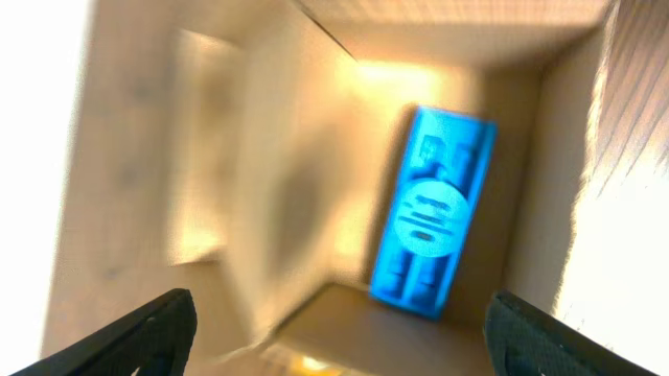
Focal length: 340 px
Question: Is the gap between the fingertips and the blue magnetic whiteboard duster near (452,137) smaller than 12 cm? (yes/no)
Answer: no

